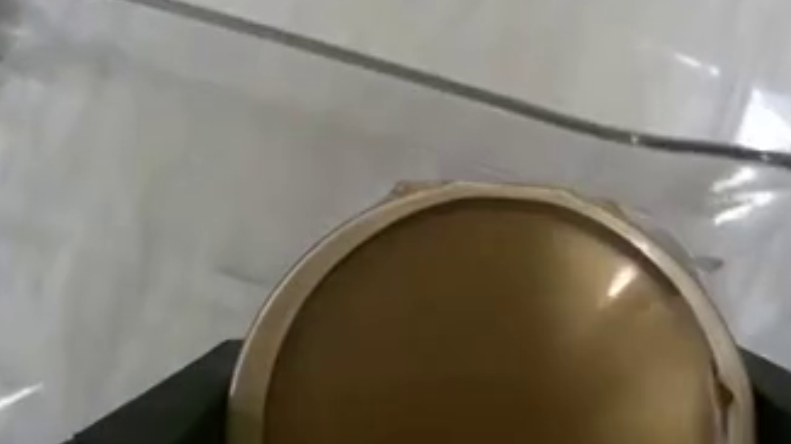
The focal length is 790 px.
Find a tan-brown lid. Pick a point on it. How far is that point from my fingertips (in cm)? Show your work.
Where the fingertips would meet: at (478, 373), depth ≈ 11.0 cm
Tan-brown lid: at (484, 408), depth ≈ 8.8 cm
Forward = object depth − fingertip depth = 8.8 − 11.0 = -2.2 cm
Right of the fingertips ≈ -0.1 cm
Down from the fingertips ≈ 0.0 cm
Total distance = √(forward² + right² + down²) = √((-2.2)² + (-0.1)² + 0.0²) = 2.2 cm
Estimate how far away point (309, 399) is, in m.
0.088
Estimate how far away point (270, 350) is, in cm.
8.9
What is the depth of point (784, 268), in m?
0.215
